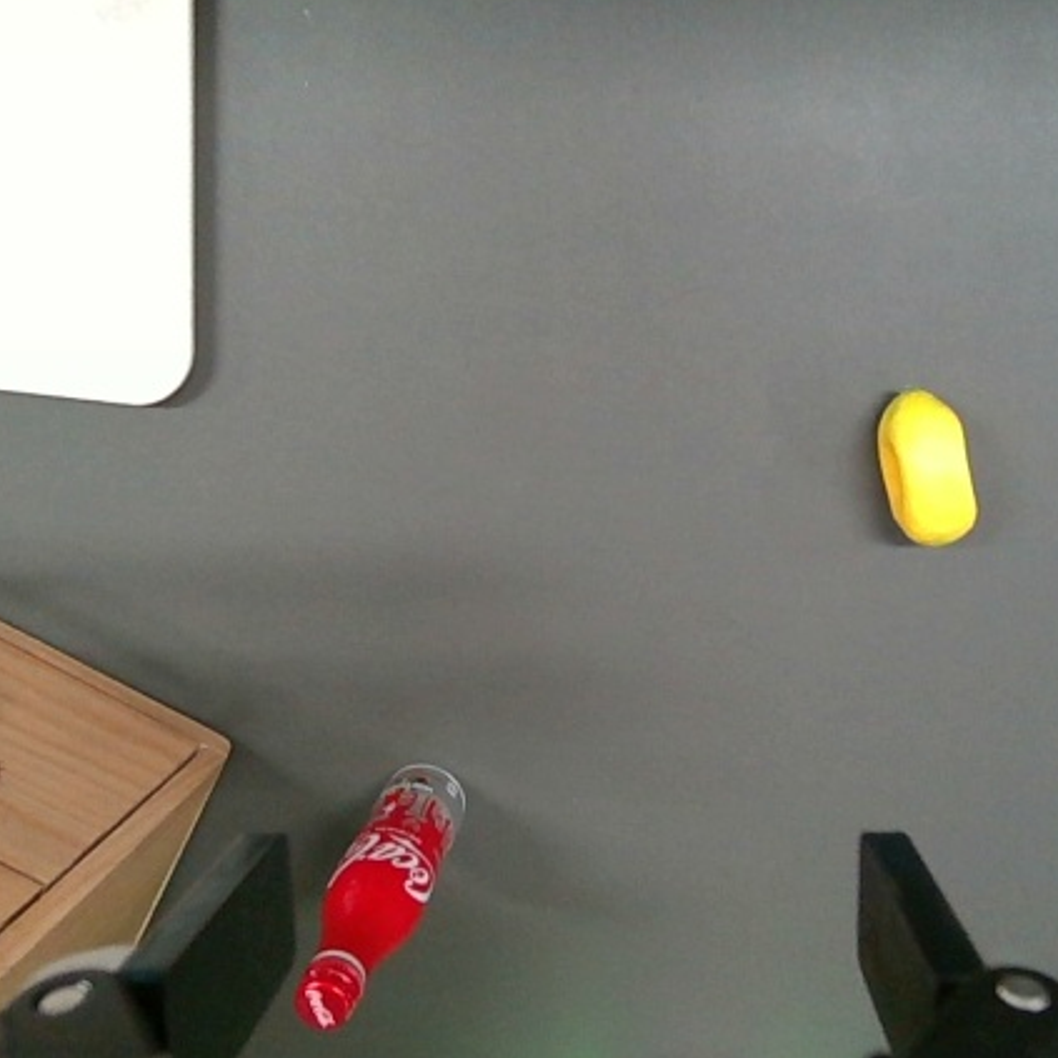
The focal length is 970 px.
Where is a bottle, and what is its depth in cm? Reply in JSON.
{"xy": [381, 884], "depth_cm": 49.5}
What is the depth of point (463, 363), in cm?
54.6
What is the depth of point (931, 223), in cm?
51.7
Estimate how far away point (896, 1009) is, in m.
0.115
